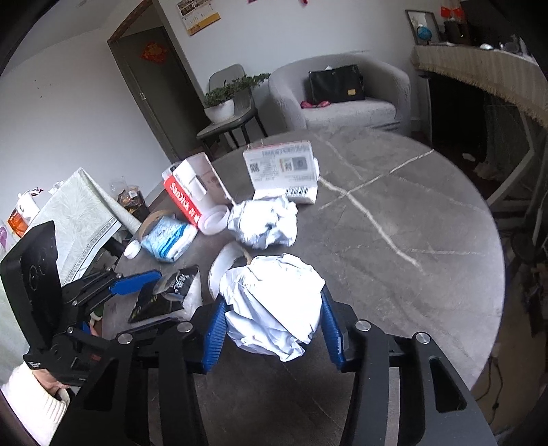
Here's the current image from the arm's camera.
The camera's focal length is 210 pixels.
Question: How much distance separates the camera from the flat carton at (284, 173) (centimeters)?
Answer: 21.5 cm

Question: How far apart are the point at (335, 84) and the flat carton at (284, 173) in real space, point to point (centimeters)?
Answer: 112.6 cm

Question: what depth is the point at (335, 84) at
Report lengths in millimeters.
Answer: 955 mm

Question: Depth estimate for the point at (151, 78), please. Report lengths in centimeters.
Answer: 164.4 cm

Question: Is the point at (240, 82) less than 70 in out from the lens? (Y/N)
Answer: Y

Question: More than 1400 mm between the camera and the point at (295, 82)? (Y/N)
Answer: N

